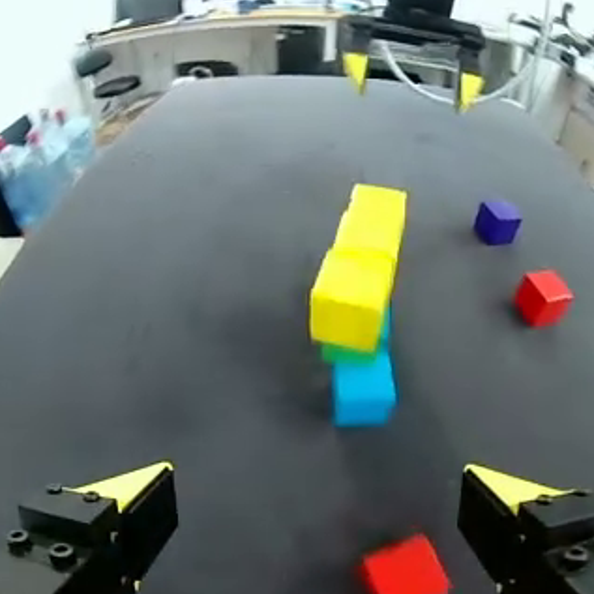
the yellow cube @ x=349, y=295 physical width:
3.1 cm.
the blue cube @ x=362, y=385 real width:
3.1 cm.
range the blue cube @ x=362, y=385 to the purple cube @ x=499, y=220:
21.0 cm.
